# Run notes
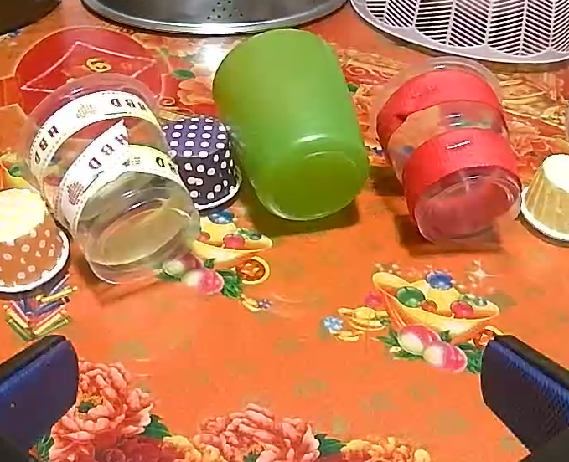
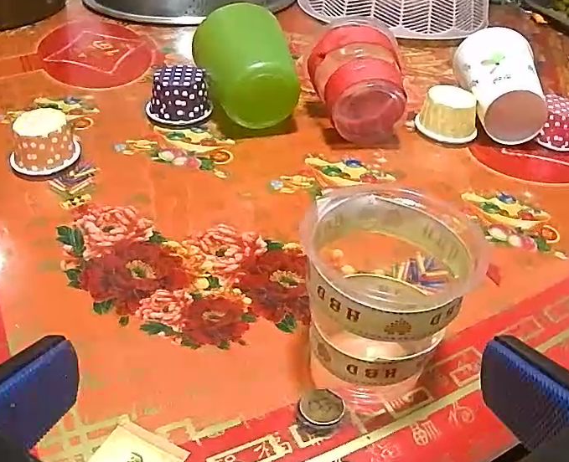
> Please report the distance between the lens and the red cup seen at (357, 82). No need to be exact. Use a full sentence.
Along the camera's viewing axis, the red cup seen at (357, 82) is 41 centimetres out.
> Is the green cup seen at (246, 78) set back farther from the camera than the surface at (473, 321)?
yes
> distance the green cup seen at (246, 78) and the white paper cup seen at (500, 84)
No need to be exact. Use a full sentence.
As the crow flies, the green cup seen at (246, 78) to the white paper cup seen at (500, 84) is 19 centimetres.
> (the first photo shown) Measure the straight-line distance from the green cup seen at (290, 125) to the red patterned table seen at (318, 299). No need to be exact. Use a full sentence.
The segment joining the green cup seen at (290, 125) and the red patterned table seen at (318, 299) has a length of 8 centimetres.
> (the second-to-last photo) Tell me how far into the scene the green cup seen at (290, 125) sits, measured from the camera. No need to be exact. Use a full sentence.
The distance between the lens and the green cup seen at (290, 125) is 29 centimetres.
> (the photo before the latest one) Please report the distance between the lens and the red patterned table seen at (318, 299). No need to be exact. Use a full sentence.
From the look of it, the red patterned table seen at (318, 299) is 28 centimetres from the camera.
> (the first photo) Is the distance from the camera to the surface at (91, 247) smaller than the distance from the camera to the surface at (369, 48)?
yes
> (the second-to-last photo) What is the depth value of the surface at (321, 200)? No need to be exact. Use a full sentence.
The image puts the surface at (321, 200) at a depth of 30 centimetres.
